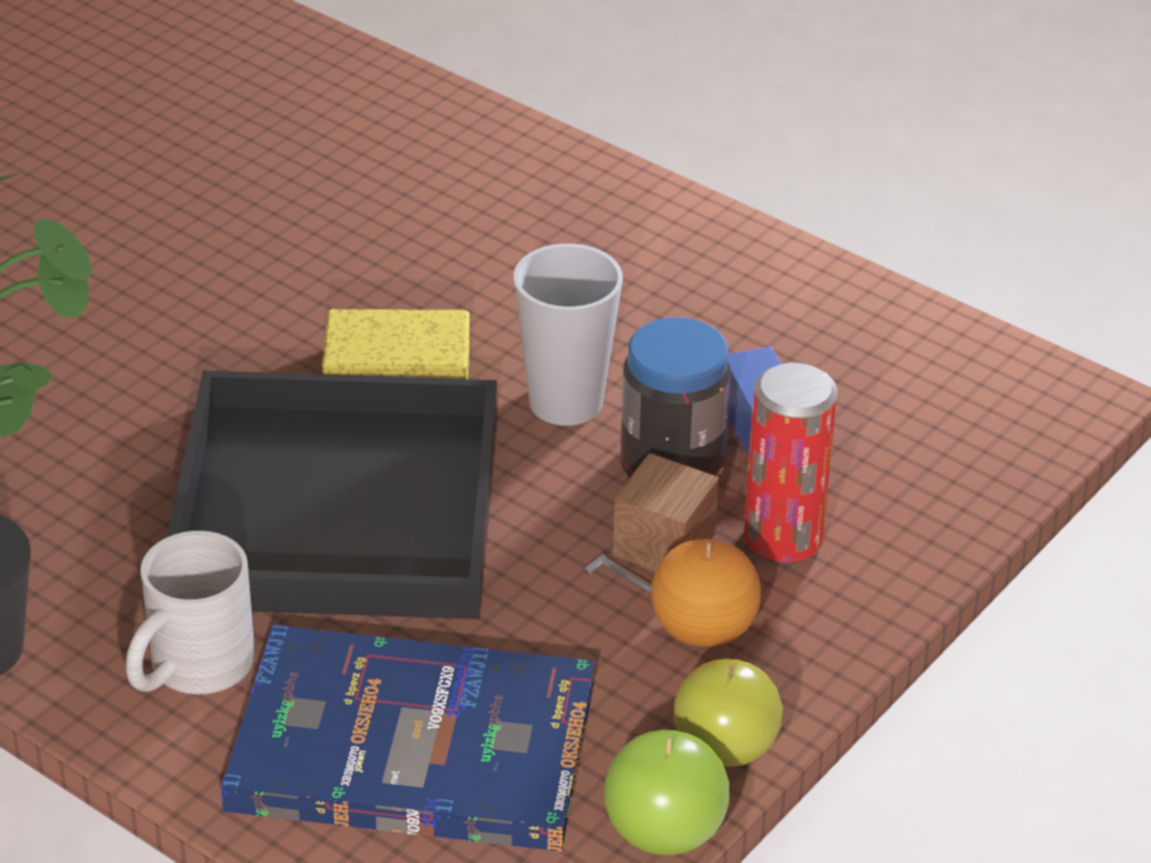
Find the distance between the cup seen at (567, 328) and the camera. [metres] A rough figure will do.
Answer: 1.9 m.
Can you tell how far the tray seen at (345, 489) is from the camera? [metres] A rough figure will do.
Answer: 1.9 m.
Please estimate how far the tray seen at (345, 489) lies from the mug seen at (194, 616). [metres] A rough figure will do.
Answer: 0.2 m.
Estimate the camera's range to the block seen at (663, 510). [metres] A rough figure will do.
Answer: 1.8 m.
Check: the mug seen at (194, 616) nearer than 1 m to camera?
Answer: No.
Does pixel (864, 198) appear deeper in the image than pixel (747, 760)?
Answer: Yes.
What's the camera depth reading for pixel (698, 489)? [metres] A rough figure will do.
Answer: 1.8 m.
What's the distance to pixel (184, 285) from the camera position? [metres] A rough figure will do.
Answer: 2.1 m.
